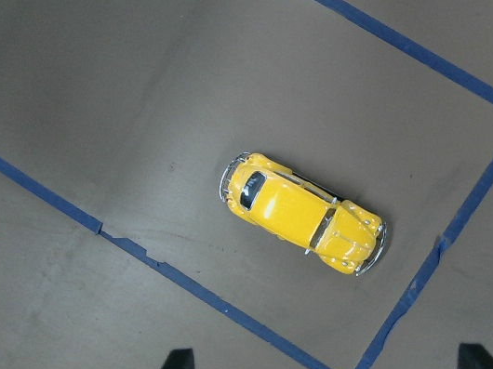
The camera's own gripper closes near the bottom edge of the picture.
What distance lies between the car and the tips of the gripper?

~13.8 centimetres

